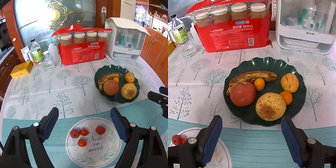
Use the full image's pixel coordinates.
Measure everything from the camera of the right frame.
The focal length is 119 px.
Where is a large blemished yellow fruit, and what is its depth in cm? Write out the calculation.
Position in the image: (270, 106)
Edges: (256, 113), (284, 100)
Apparent span = √((284 − 256)² + (113 − 100)²) = 31 px
Actual span ≈ 7.0 cm
Depth = focal length × actual span / apparent span = 119 × 7.0 / 31 = 26.9 cm
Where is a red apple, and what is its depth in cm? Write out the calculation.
Position in the image: (243, 94)
Edges: (229, 97), (256, 90)
Apparent span = √((256 − 229)² + (97 − 90)²) = 28 px
Actual span ≈ 7.0 cm
Depth = focal length × actual span / apparent span = 119 × 7.0 / 28 = 29.8 cm
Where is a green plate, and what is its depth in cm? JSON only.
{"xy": [271, 89], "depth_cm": 34.4}
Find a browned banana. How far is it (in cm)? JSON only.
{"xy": [253, 76], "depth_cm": 34.2}
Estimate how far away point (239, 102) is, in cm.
29.2
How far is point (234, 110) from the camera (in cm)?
29.8
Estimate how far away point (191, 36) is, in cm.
50.8
